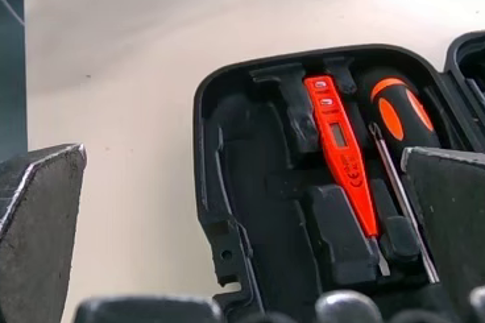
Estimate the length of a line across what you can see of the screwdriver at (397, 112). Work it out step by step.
Real size: about 2.4 cm
Edges: (377, 123), (419, 101)
Apparent size = sqrt((419 - 377)^2 + (123 - 101)^2) = 47 px
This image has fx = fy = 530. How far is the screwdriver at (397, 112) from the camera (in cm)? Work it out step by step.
Depth = focal length * real size / apparent size = 530 * 2.4 / 47 = 27.1 cm
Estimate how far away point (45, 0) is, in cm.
38.9
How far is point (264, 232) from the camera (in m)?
0.252
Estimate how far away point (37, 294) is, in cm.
7.2
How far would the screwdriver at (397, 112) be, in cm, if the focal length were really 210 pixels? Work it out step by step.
Depth = focal length * real size / apparent size = 210 * 2.4 / 47 = 10.7 cm
